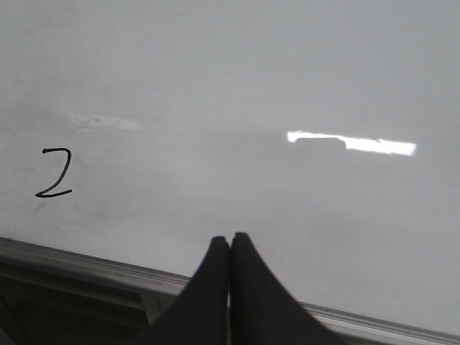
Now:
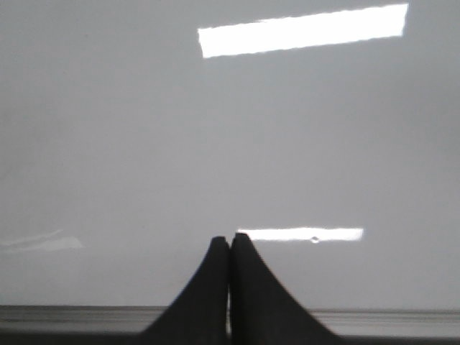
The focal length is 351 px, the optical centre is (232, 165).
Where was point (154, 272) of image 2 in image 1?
hidden
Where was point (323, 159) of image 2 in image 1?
[404, 189]
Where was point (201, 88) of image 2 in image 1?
[290, 95]
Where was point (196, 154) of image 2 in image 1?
[277, 162]
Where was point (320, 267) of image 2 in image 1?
[379, 283]
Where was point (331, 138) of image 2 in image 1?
[418, 169]
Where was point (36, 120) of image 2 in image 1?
[128, 104]
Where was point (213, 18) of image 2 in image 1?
[313, 14]
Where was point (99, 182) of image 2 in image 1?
[185, 173]
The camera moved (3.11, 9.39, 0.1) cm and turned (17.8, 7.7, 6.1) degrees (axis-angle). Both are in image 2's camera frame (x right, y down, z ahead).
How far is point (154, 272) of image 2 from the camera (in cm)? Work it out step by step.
Match in image 1: hidden, so can't triangulate
Depth by eye ≈ 26.9 cm
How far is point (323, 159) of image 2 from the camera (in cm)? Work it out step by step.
Match in image 1: (404, 189)
Lens distortion: small
Without the rotation = (404, 189) rotated by (-17.8, -7.7, -6.1) degrees = (365, 283)
Disparity in y = 283 - 159 = 124 px
Pixels from centre = 283 - 165 = 118 px
Depth = (focal length · move down - pixels from centre · move ahead) / disparity = (351 · 9.39 - 118 · 0.1) / 124 = (3295.89 - 11.8) / 124 = 3284.09 / 124 = 26.5 cm
